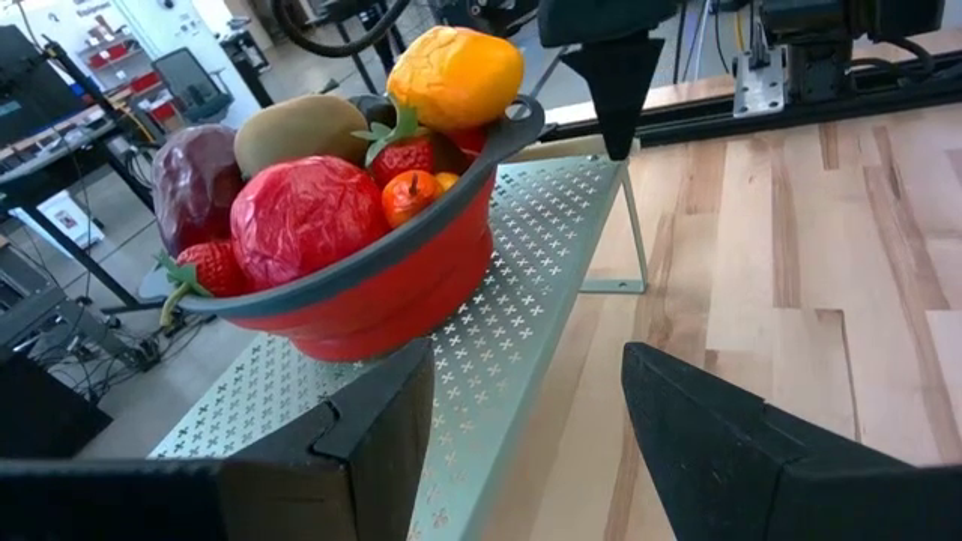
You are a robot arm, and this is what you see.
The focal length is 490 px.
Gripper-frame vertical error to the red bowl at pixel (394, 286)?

26 mm down

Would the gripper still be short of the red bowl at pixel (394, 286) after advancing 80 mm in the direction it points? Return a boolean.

true

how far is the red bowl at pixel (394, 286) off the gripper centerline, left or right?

52 mm to the left

